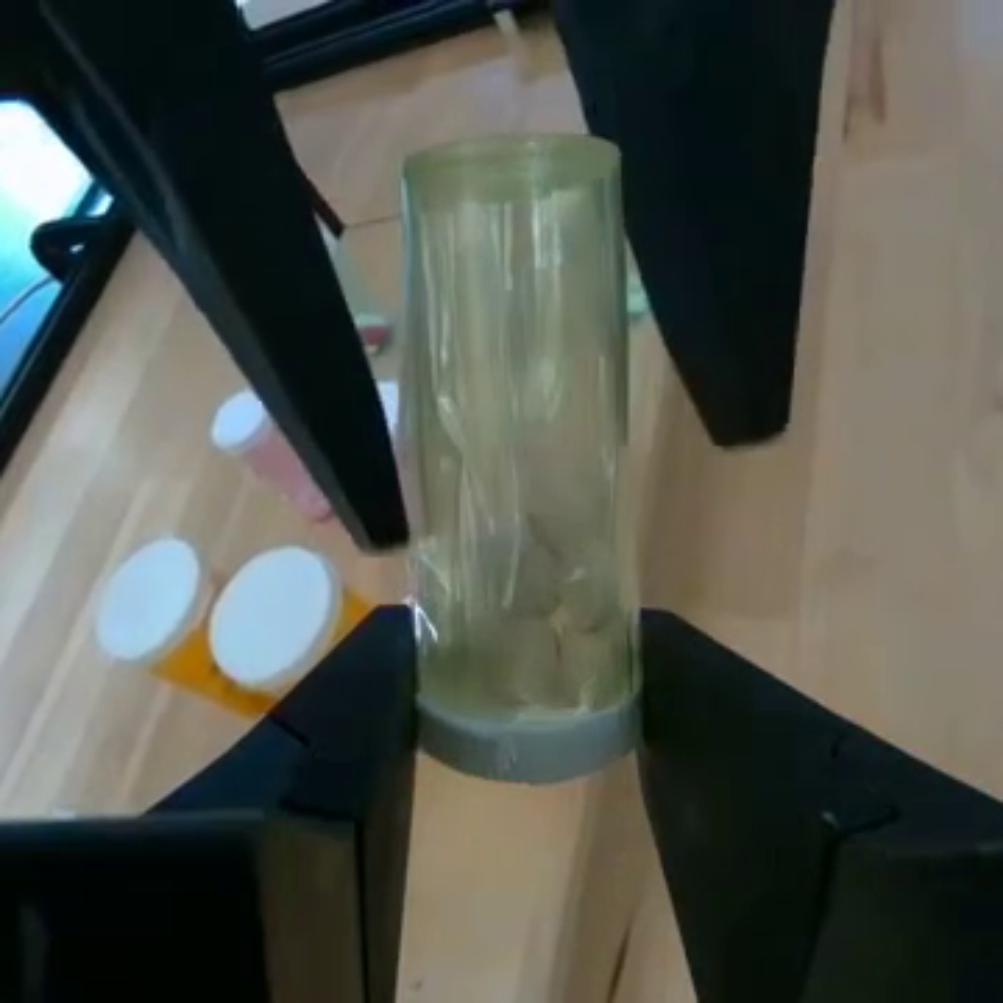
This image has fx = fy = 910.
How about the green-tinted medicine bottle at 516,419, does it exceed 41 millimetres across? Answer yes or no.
No.
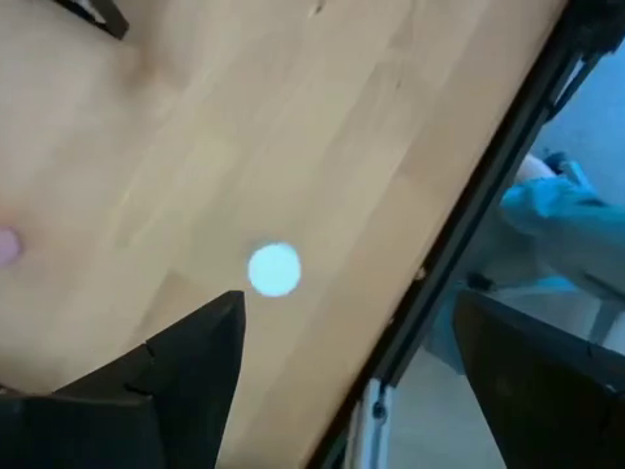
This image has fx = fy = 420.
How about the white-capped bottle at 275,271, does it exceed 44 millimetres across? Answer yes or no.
No.
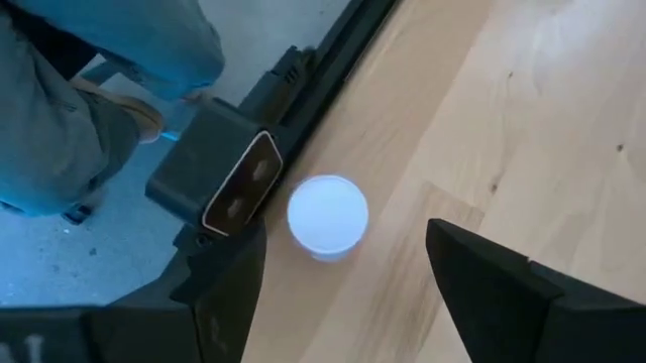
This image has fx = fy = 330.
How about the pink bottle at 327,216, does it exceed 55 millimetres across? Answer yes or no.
No.
